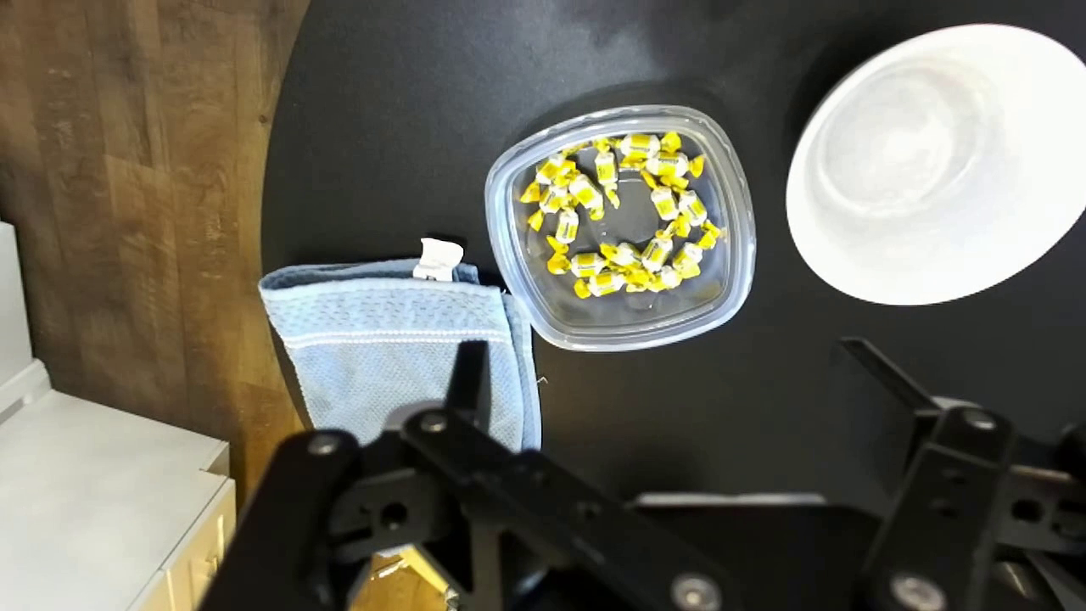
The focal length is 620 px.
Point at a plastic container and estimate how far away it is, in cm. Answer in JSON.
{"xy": [624, 321], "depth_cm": 51.0}
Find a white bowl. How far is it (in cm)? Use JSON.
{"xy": [937, 175], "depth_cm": 41.3}
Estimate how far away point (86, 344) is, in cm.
171.9
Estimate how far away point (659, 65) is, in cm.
41.2
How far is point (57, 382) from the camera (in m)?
1.82
